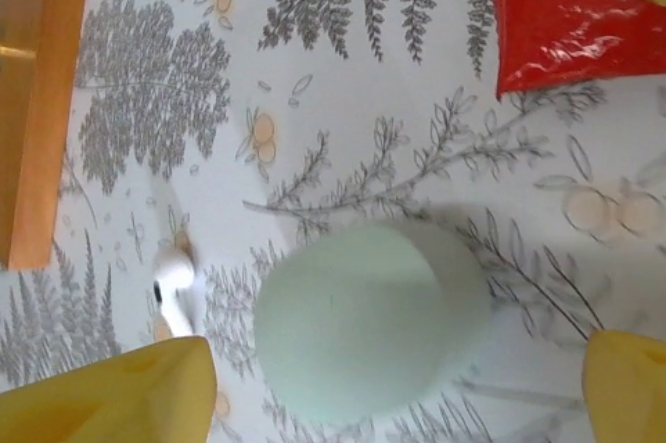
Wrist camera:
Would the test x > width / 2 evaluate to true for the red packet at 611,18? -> Yes.
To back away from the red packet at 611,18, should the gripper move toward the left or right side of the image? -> Left.
